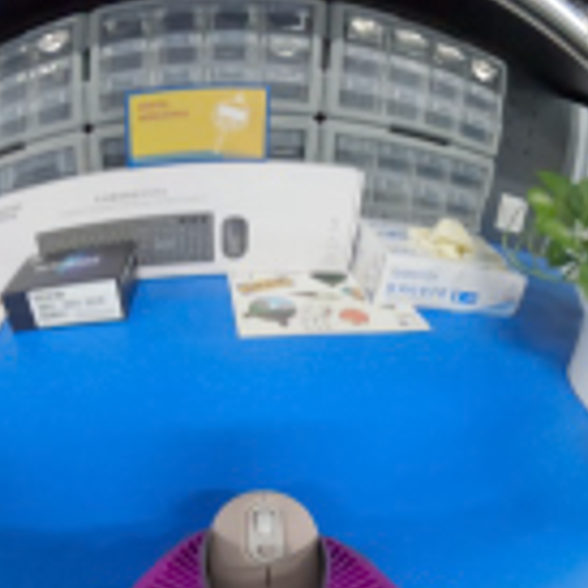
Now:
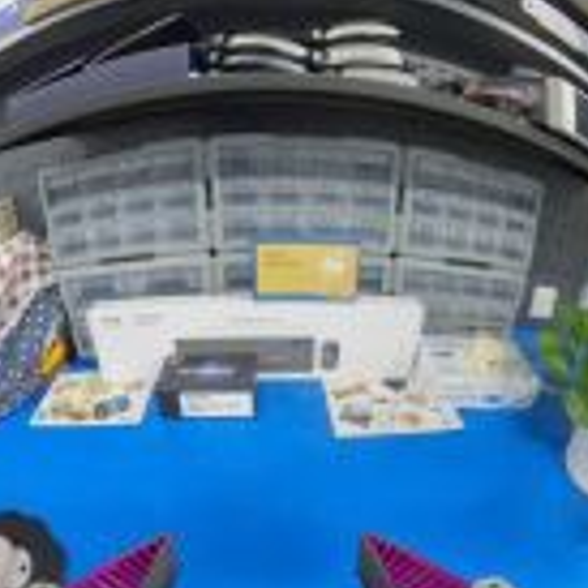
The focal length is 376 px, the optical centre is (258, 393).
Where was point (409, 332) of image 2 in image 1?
[345, 205]
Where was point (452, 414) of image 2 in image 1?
[411, 312]
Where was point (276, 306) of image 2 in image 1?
[158, 174]
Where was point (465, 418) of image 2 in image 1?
[430, 318]
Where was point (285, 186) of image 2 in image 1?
[176, 42]
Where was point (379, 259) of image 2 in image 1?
[301, 120]
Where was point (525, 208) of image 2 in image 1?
[487, 84]
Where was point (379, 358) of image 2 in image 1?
[305, 240]
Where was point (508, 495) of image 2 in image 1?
[506, 420]
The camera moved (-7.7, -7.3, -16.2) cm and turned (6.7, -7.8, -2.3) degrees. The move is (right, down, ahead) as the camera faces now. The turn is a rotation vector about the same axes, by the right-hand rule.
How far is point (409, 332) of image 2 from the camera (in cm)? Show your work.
Match in image 1: (345, 205)
Lens distortion: too large to triangulate
Depth by eye ≈ 56.9 cm
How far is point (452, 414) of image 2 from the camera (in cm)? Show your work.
Match in image 1: (411, 312)
Lens distortion: too large to triangulate
Depth by eye ≈ 54.8 cm
